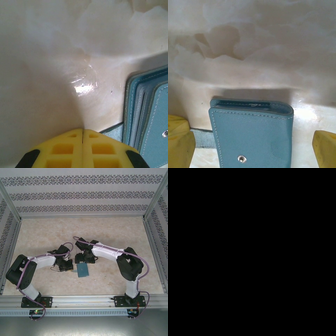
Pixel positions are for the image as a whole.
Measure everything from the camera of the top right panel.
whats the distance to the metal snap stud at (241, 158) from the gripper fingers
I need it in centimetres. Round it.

5 centimetres

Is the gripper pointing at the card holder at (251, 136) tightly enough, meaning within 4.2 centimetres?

yes

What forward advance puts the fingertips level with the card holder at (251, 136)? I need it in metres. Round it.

0.02 metres

